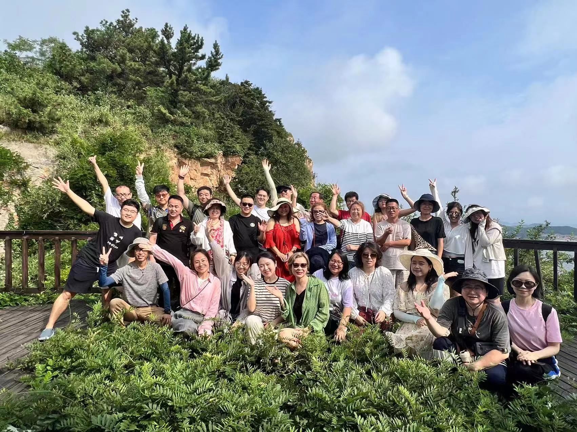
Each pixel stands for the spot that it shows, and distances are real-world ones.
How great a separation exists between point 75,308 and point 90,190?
591 centimetres

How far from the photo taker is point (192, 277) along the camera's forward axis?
4.31 m

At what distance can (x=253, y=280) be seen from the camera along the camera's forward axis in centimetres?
432

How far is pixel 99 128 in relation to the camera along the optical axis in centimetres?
1370

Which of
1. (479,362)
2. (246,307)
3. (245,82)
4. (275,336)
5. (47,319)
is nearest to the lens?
(479,362)

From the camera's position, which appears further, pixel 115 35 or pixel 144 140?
pixel 115 35

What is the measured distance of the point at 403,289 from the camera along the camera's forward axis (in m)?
3.89

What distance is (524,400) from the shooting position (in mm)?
2572

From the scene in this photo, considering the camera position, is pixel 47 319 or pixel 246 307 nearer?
pixel 246 307

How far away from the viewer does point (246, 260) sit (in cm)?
439

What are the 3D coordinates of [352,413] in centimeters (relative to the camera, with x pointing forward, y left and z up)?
(239, -46, -140)

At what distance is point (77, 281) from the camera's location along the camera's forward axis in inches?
176

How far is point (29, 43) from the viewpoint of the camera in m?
22.4

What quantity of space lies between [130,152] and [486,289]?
12.1 m

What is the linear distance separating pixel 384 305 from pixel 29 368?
3.98 metres

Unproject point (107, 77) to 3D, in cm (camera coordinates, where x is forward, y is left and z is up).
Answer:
(1977, 1061, 816)

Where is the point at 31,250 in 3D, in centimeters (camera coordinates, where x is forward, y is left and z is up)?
(946, 724, -98)

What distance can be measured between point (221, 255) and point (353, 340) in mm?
2076

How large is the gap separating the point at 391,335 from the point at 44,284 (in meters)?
6.64

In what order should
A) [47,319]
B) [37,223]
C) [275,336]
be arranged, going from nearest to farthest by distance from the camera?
[275,336] < [47,319] < [37,223]

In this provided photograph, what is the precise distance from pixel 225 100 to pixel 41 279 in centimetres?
2323

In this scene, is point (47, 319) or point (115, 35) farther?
point (115, 35)

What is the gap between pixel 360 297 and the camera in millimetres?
4262
